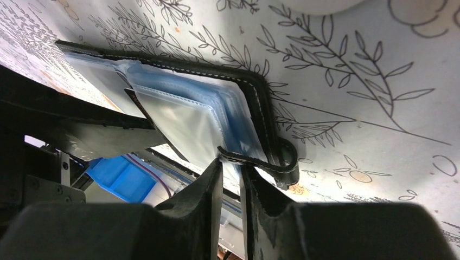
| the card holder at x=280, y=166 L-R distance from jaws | 2.6 centimeters to the right |
